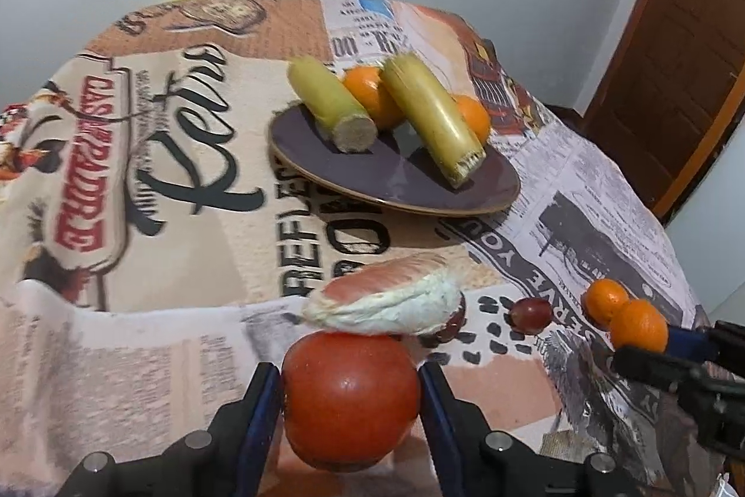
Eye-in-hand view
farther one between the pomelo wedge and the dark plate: the dark plate
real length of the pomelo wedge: 4.9 cm
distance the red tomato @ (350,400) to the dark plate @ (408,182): 18.4 cm
